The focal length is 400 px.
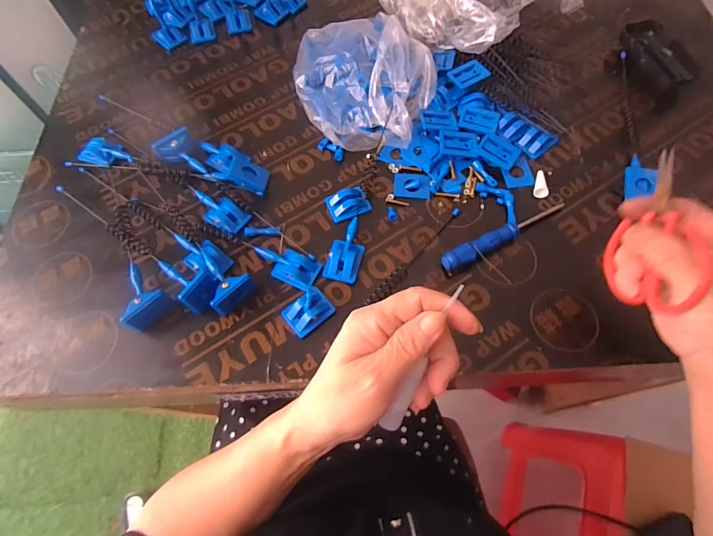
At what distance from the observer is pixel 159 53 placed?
1.875 ft

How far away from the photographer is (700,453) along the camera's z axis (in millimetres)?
317

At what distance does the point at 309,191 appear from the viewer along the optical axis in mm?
463

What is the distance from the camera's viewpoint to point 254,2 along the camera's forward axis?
2.010 feet

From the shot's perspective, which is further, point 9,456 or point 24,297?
point 9,456

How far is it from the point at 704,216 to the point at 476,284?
18.4 cm

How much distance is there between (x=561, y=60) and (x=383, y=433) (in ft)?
1.815

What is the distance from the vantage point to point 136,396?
38.8 cm

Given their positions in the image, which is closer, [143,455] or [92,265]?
[92,265]

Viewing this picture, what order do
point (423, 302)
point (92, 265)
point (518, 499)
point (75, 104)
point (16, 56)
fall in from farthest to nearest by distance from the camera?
point (518, 499) > point (16, 56) > point (75, 104) > point (92, 265) > point (423, 302)

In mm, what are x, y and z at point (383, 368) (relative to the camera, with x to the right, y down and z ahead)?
(17, 61, 244)

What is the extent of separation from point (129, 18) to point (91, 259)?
41.1cm

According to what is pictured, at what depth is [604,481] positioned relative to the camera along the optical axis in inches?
25.19

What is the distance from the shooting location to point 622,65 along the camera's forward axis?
520 mm

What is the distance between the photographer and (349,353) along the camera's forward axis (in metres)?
0.250

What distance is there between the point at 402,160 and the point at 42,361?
0.429 meters

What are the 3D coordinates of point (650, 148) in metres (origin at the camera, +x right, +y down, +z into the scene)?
(0.345, -0.140, 0.472)

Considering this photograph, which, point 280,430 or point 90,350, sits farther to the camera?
point 90,350

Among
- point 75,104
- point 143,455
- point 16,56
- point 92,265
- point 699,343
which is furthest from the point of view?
point 143,455

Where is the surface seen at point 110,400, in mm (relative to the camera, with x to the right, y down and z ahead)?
(-241, 130, 393)

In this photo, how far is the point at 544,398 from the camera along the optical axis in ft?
3.505

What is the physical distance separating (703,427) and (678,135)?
345mm

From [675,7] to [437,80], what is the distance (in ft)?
1.242
